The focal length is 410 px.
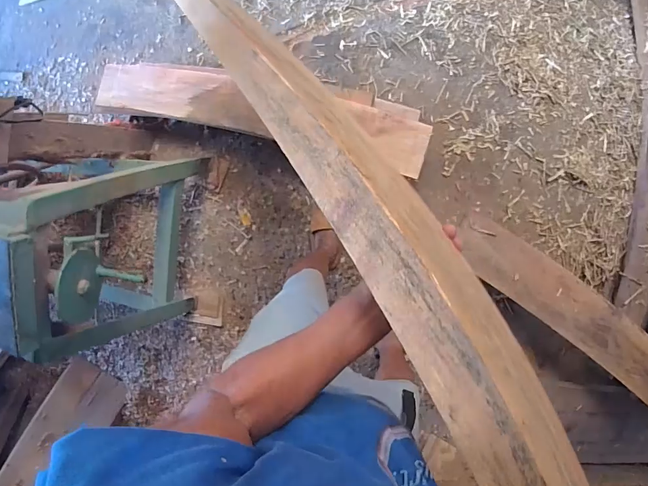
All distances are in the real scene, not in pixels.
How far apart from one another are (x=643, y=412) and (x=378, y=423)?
1.481 m

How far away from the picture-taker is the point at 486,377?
0.281 m

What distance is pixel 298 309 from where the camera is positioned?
0.676 metres

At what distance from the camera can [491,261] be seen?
1.047 meters

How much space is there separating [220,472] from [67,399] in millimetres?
1506

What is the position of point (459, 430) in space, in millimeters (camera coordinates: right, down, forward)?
(112, 146, 286)

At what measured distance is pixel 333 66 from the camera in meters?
1.130

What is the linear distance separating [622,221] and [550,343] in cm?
48.7

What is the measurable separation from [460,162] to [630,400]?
3.570ft

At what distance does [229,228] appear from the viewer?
1255mm

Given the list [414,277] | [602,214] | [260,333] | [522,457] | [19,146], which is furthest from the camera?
[602,214]

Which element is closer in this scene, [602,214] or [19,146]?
[19,146]

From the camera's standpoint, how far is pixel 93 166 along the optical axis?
1.072 meters

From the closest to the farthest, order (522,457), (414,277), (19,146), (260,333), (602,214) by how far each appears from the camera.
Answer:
(522,457)
(414,277)
(260,333)
(19,146)
(602,214)

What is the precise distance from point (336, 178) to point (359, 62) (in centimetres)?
88.5

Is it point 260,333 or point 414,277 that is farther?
point 260,333

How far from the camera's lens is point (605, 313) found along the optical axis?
91.7 cm

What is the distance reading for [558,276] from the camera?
3.270 ft

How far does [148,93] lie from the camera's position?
3.436 feet

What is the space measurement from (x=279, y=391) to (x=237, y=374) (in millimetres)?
43

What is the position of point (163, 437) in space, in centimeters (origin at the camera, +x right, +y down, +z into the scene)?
(-7.7, 9.1, 16.6)

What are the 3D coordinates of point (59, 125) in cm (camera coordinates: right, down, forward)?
(-62.7, -31.1, 80.1)
